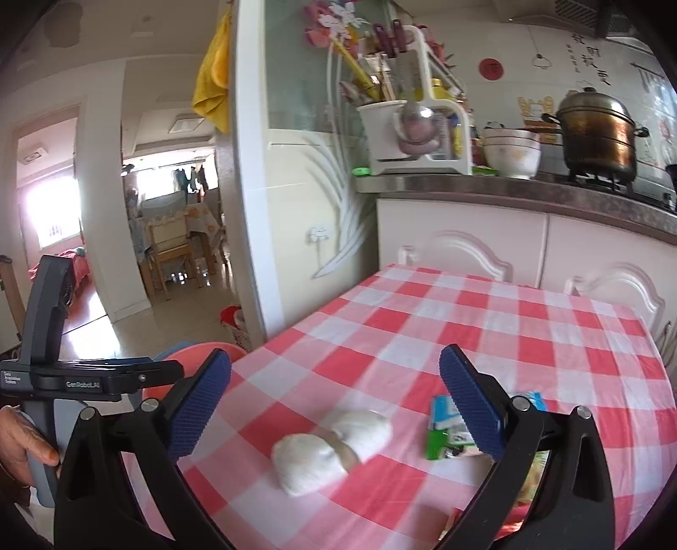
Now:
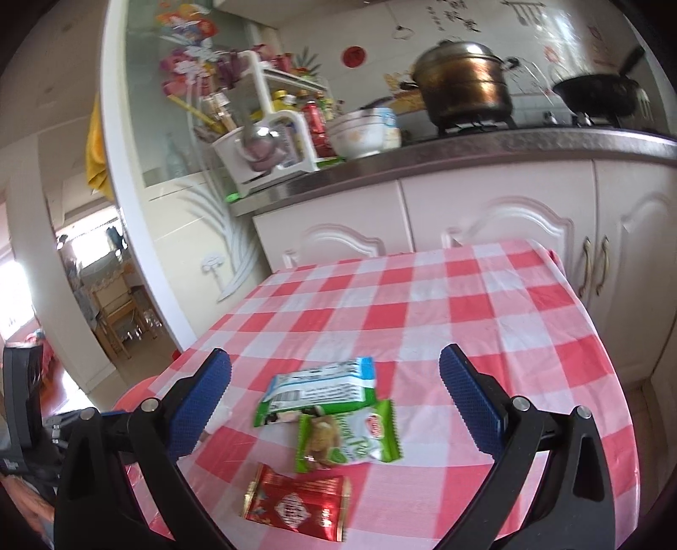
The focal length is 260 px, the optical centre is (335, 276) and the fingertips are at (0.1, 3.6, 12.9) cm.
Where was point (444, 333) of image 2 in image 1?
[588, 381]
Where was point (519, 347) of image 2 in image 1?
[636, 407]
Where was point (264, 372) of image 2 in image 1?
[418, 389]
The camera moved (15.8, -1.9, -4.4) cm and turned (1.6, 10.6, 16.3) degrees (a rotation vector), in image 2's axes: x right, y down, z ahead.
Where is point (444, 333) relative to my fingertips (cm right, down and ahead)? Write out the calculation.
Same point in image 1: (588, 381)
Lens distortion: too large to triangulate
Depth ≈ 26.3 cm
Right of the camera ≈ 12.0 cm
Down from the camera ≈ 6.3 cm
Offset = (right, down, depth) - fingertips = (12.0, 6.3, 26.3) - (0.1, 3.6, 12.9) = (11.9, 2.7, 13.4) cm
Between the fingers? no
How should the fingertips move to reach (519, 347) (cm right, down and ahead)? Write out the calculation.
Same point in image 1: (636, 407)
Lens distortion: too large to triangulate
Depth ≈ 19.9 cm
Right of the camera ≈ 18.0 cm
Down from the camera ≈ 7.0 cm
Offset = (right, down, depth) - fingertips = (18.0, 7.0, 19.9) - (0.1, 3.6, 12.9) = (17.9, 3.4, 7.0) cm
Between the fingers? no
